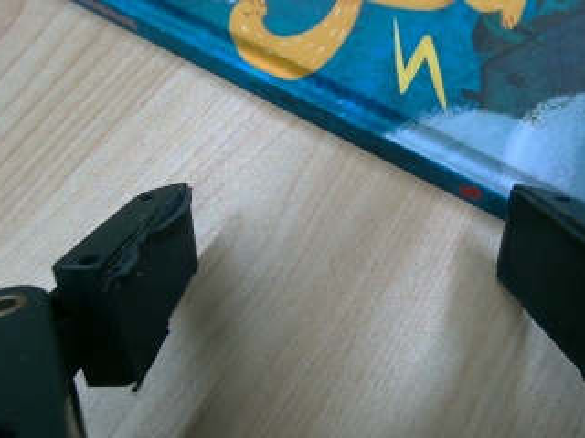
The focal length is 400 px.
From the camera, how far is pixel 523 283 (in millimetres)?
81

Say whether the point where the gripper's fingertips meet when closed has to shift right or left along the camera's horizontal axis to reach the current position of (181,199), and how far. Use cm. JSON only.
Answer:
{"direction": "left", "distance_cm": 3.6}

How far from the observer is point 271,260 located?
103mm

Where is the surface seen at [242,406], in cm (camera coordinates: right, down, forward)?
(-1.1, 4.2, 8.9)

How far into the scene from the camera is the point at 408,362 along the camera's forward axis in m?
0.091

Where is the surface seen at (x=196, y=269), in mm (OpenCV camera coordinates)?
(-24, 13, 101)

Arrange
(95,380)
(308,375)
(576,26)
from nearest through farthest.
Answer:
(95,380)
(308,375)
(576,26)

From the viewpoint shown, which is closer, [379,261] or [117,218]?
[117,218]

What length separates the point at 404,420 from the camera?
3.38 inches

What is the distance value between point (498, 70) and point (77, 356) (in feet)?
0.396

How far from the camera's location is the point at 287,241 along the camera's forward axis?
0.105 m

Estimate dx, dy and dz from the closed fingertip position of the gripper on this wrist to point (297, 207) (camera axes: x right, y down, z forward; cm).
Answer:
(-1.1, 0.1, 0.2)

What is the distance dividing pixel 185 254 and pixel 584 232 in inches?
3.05

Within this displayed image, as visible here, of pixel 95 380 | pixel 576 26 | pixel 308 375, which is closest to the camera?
pixel 95 380

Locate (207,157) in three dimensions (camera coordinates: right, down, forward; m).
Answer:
(-0.024, -0.018, 0.117)

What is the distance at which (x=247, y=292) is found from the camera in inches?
3.94

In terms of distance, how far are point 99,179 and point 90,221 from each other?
13mm

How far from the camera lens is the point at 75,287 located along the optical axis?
6.2cm

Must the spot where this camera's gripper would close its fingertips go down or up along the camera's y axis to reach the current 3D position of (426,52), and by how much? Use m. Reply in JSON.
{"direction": "up", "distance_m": 0.044}

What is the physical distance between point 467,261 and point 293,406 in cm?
5.6

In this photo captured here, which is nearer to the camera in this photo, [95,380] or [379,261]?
[95,380]

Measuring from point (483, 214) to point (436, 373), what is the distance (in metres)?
0.044

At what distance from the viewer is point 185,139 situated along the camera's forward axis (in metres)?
0.120

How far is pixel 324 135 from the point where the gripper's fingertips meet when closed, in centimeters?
2.3

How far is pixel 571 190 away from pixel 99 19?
0.519 feet

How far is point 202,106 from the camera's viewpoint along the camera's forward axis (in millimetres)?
124
